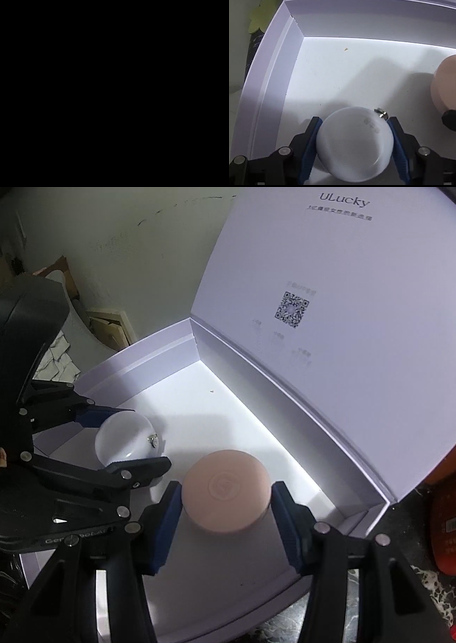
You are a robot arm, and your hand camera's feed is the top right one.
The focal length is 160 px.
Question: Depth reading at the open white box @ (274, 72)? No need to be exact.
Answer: 13 cm.

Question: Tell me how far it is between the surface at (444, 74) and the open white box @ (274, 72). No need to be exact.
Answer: 13 cm.

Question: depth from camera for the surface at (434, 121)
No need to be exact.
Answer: 12 cm.

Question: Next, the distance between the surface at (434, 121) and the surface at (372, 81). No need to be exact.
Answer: 7 cm.

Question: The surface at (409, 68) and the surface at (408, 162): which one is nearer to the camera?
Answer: The surface at (408, 162).

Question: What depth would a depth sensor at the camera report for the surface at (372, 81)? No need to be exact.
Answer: 14 cm.

